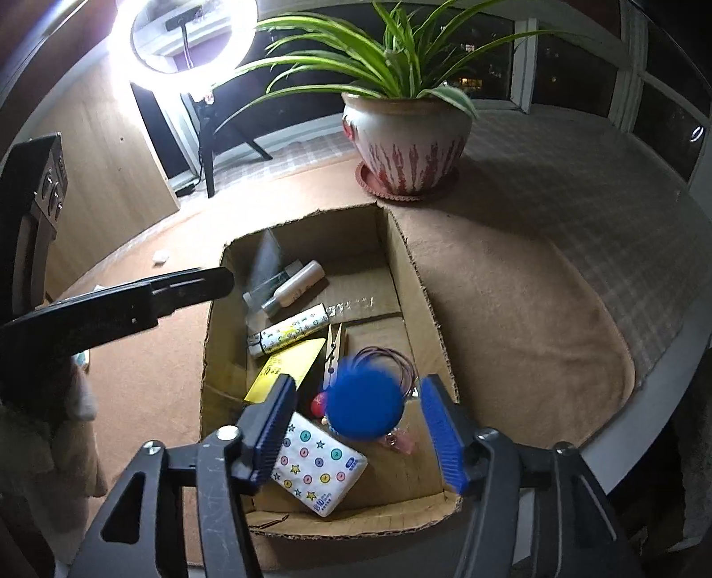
Operator: Is the spot at <361, 507> nearer to the point the photo was taken from than the spot at <453, 112>?
Robot: Yep.
Operator: Is the spot at <154, 224> nearer to the point the photo was taken from than the spot at <379, 299>?
Robot: Nope.
Operator: Is the spot at <461, 362> nearer to the point the photo was taken from than the spot at <172, 154>?
Robot: Yep.
Operator: how far away is the spot at <311, 436> from the camera in this shot
In millimetres, please. Just the number.
Robot: 165
